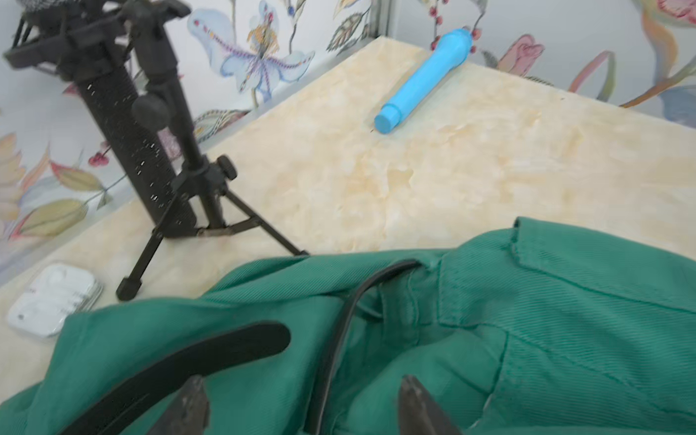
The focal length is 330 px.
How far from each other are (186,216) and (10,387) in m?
0.175

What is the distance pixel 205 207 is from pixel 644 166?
0.470 m

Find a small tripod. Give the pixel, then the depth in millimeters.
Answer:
(177, 110), 200 millimeters

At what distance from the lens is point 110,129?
23.1 centimetres

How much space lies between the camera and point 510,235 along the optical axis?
222 mm

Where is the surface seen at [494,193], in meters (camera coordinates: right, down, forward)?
(0.151, -0.024, 0.376)

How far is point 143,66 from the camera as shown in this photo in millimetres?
179

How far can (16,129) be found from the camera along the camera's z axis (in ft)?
0.845

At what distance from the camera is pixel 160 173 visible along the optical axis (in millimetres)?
267

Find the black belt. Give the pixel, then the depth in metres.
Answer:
(151, 382), 0.186 metres

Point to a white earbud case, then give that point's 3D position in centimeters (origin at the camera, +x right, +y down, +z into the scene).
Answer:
(55, 298), at (-24.7, 6.4, 25.1)

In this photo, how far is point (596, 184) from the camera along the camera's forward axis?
0.392 metres

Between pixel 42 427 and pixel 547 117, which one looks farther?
pixel 547 117

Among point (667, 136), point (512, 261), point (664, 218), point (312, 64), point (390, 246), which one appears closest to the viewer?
point (512, 261)

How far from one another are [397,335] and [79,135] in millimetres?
350

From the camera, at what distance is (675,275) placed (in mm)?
202

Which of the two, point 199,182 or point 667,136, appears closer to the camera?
point 199,182

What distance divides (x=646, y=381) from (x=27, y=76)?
0.462m

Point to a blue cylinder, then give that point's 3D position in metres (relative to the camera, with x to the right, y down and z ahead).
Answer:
[426, 78], at (0.102, -0.177, 0.464)

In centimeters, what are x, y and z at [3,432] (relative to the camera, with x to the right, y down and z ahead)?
(-21.0, 12.3, 17.8)

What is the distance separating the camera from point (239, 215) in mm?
338
